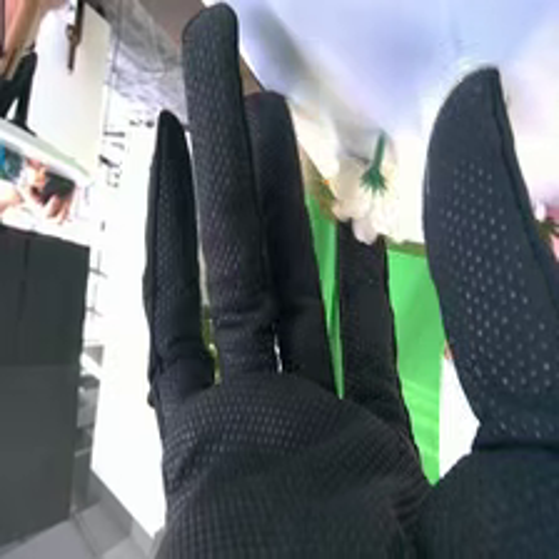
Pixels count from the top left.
The point at column 270, row 445 further away than the point at column 408, row 283? Return a boolean. False
Range to the point at column 413, row 280? Tell me briefly. 928 mm, roughly.
What's the length of the vector from the point at column 413, row 323 to the point at column 413, row 385? Tell me briefly. Roughly 117 mm in a straight line.
Report the depth value at the point at column 413, row 385. Tell me briefly. Around 934 mm.
Give me the direct distance from the point at column 270, row 445 to the point at column 413, row 280. Tell me briefly. Around 959 mm, point to point.
